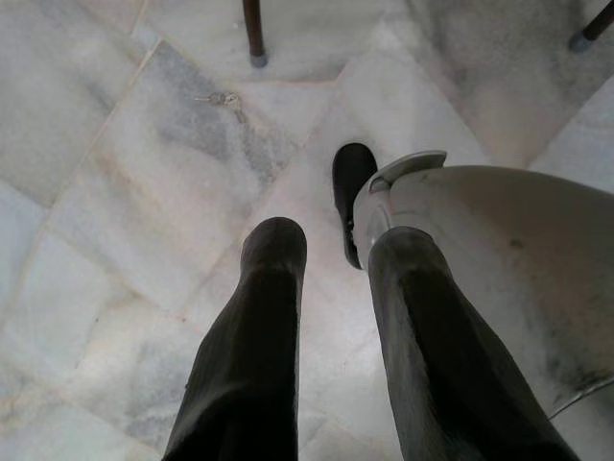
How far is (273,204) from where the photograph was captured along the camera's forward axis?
618 millimetres

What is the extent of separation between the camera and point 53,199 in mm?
624

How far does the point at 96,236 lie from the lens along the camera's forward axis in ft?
2.08

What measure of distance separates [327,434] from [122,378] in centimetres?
37.5

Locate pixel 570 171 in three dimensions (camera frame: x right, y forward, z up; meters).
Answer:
(0.405, 0.598, 0.089)

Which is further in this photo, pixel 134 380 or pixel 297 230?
pixel 134 380

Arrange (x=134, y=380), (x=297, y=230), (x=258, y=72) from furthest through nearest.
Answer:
(x=134, y=380), (x=258, y=72), (x=297, y=230)

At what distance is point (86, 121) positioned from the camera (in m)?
0.60

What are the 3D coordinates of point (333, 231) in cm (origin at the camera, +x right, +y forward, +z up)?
(3.8, 62.3, -0.5)

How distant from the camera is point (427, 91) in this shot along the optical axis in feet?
1.92

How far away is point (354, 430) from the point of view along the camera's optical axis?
0.68m

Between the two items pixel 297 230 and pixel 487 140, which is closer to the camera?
pixel 297 230

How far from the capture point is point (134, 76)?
1.932 ft

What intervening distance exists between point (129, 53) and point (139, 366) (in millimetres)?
514

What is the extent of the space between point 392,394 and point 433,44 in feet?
1.97

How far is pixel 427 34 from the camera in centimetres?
57.1

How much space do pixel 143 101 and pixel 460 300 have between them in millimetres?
631

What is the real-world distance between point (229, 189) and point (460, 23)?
1.398 ft

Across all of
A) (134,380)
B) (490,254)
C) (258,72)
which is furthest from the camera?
(134,380)

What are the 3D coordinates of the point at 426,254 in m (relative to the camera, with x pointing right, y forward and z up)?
(0.026, 0.085, -0.006)

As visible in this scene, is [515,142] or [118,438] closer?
[515,142]

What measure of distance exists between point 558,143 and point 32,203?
0.84 metres

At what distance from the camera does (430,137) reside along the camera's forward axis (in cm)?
59.4
